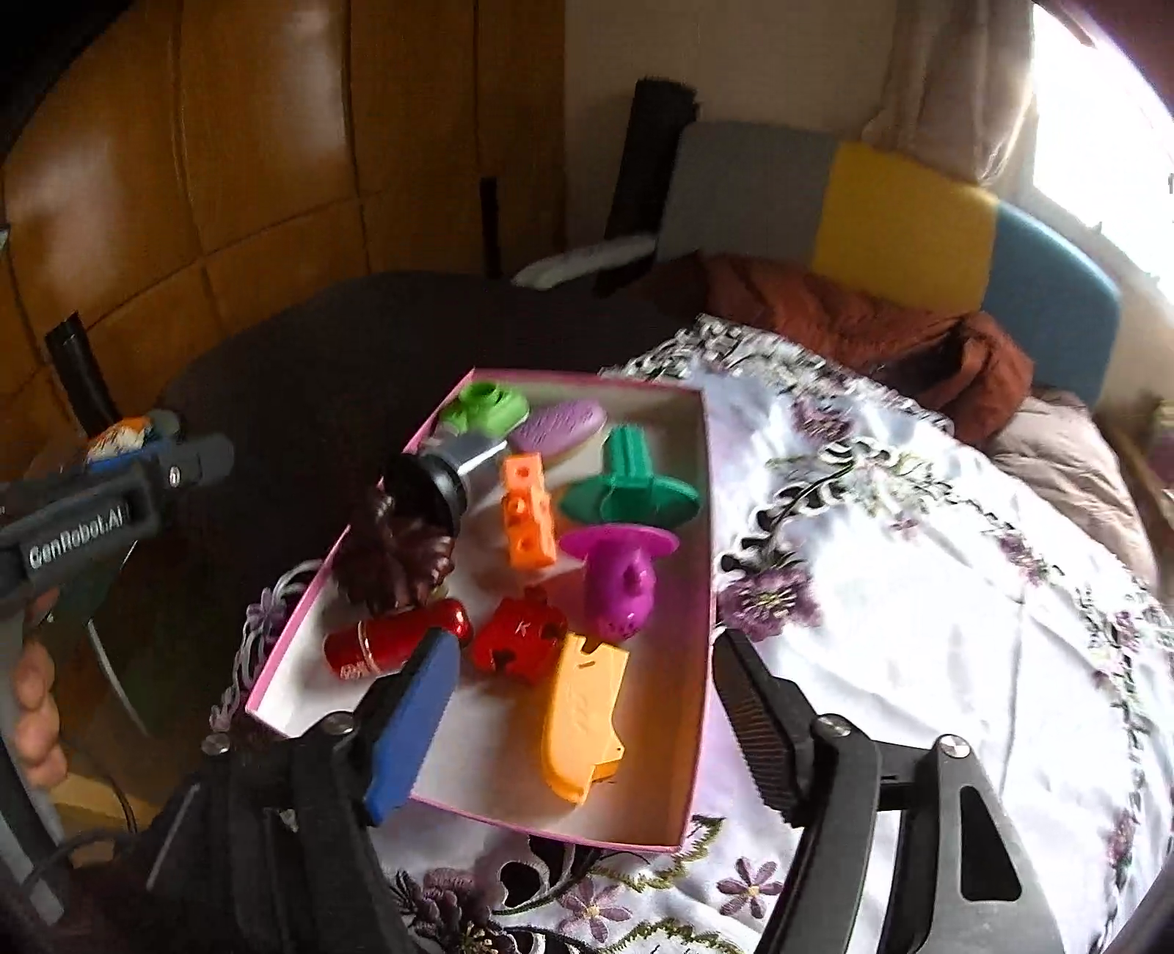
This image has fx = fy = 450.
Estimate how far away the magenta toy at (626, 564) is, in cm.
20.3
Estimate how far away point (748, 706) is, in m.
0.09
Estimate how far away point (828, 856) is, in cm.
4.1
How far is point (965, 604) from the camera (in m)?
0.23
